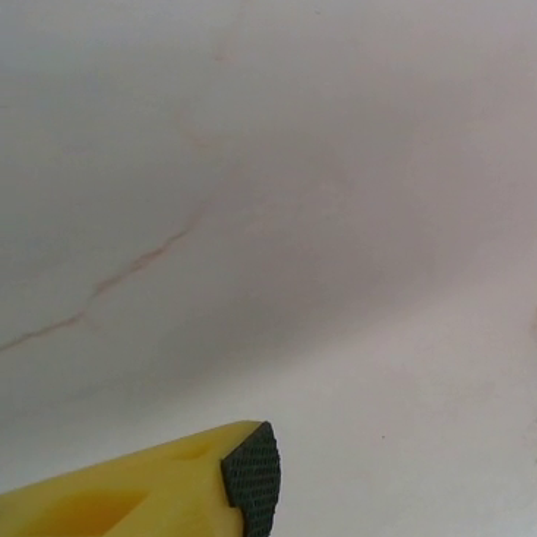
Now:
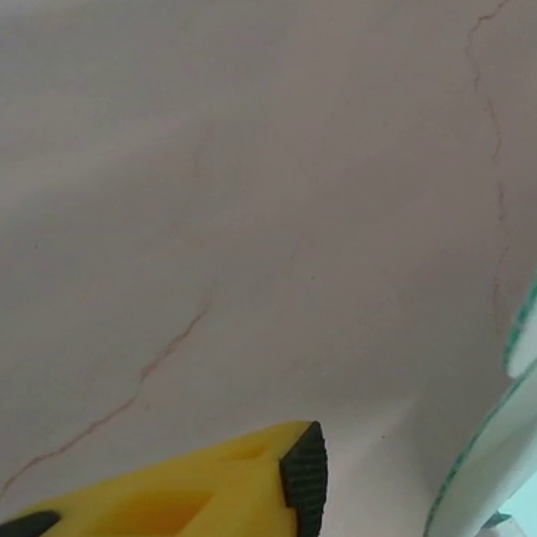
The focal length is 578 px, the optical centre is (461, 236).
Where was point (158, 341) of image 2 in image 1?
[124, 254]
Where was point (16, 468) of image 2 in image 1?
out of view
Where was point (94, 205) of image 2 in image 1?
[86, 70]
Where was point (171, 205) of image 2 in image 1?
[179, 90]
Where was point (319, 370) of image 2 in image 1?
[306, 333]
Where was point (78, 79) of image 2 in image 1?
out of view
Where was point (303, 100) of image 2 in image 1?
out of view
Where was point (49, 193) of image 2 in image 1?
[34, 43]
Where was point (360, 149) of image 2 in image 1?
[428, 70]
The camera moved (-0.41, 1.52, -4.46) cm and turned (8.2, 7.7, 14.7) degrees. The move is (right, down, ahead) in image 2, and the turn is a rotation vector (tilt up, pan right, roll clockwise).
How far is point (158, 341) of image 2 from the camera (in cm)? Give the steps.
Same point in image 1: (124, 254)
Lens distortion: small
Without the rotation = (124, 254) rotated by (-8.2, -7.7, -14.7) degrees = (29, 450)
Shift in x = 29 − 158 = -129 px
Pixels from centre = 29 − 461 = -432 px
Depth = (focal length × move right − pixels from centre × move ahead) / shift = (578 × (-0.41) − (-432) × (-4.46)) / (-129) = (-236.98 − 1926.72) / (-129) = -2163.7 / (-129) = 16.8 cm
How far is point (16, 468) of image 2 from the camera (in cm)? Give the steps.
Same point in image 1: out of view, so can't triangulate
Depth ≈ 14.4 cm
